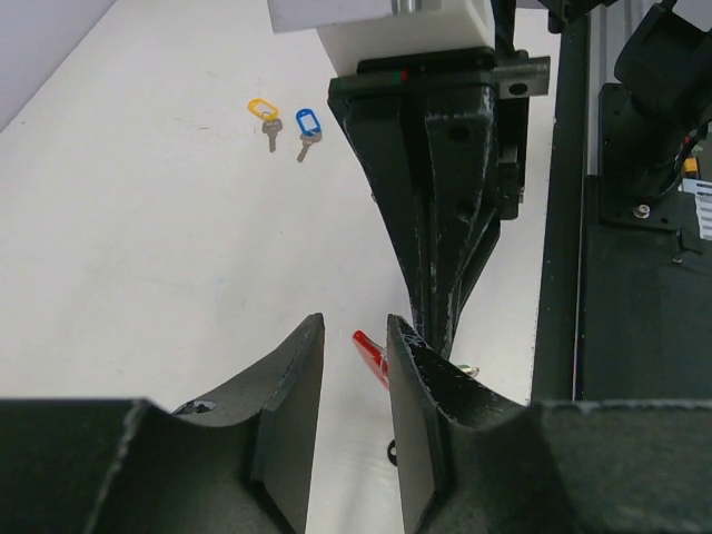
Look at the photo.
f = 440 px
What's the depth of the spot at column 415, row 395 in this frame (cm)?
8.4
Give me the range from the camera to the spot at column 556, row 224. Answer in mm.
430
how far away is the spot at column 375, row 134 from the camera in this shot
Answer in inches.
6.1
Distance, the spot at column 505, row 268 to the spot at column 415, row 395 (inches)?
13.8
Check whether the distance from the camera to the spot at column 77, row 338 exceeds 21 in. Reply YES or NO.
NO
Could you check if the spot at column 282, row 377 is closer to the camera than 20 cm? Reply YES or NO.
YES
